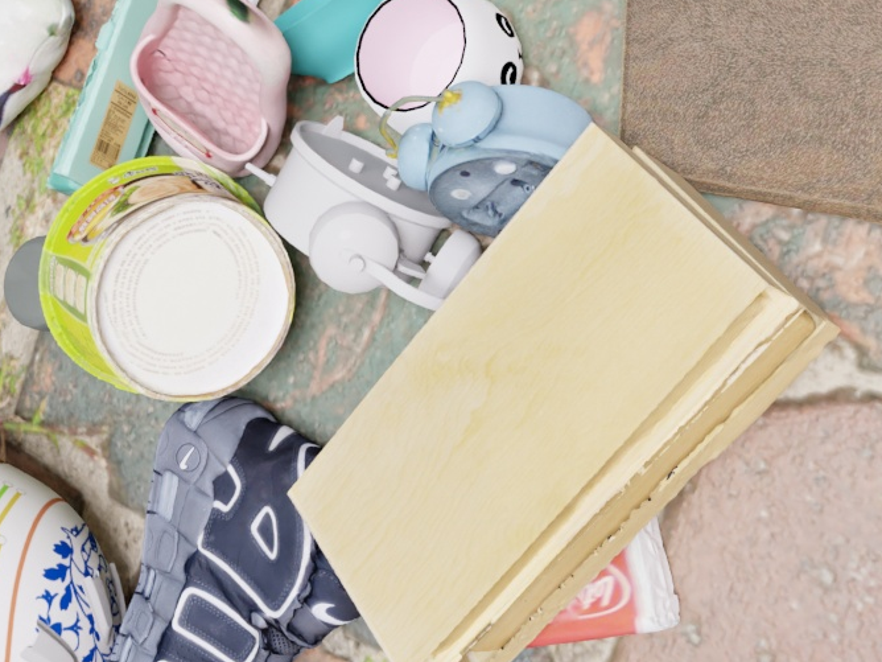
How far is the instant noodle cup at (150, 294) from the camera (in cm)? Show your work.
Edges: (36, 281), (295, 281)
Actual size ≈ 15.2 cm
Size in the image = 295 − 36 = 259 px
Focal length ≈ 1210 px
Depth = focal length × actual size / size in the image = 1210 × 15.2 / 259 = 71.0 cm
